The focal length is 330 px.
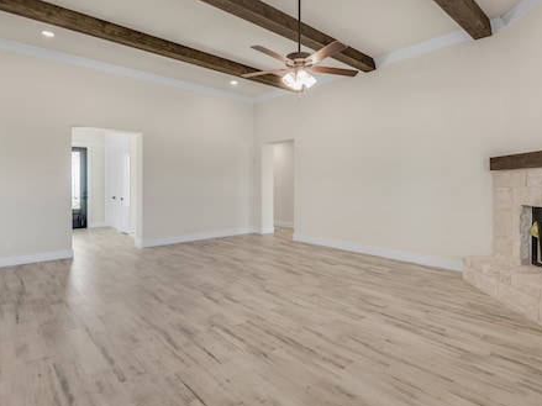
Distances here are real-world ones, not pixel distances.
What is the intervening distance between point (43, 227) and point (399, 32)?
6079 mm

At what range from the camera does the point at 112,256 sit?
5874 mm

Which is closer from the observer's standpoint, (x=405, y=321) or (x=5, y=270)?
(x=405, y=321)

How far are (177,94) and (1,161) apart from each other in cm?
306

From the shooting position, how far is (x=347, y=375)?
7.25 ft

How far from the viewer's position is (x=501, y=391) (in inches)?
77.5

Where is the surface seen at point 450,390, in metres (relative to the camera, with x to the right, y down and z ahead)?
(1.10, 1.14, 2.01)

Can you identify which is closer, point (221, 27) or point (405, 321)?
point (405, 321)

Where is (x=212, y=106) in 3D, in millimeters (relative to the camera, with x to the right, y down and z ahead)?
(-1258, -2161, 7269)

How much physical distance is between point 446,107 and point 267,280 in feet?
11.3

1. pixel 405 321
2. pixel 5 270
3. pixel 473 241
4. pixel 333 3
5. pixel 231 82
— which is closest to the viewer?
pixel 405 321

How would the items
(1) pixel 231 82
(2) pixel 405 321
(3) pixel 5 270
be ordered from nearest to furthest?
(2) pixel 405 321 → (3) pixel 5 270 → (1) pixel 231 82

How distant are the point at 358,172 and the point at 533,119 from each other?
266cm

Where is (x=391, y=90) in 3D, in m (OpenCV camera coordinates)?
(1.97, -1.83, 5.08)

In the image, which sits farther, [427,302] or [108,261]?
[108,261]

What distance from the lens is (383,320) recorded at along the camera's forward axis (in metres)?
3.01

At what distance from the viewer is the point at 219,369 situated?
92.4 inches

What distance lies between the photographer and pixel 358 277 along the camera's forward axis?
435 cm

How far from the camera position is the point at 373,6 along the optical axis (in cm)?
361

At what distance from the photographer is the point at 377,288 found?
389 centimetres

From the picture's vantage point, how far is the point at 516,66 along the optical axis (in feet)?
11.7

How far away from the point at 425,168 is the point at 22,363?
4882 millimetres

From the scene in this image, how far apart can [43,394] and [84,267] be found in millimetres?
3336
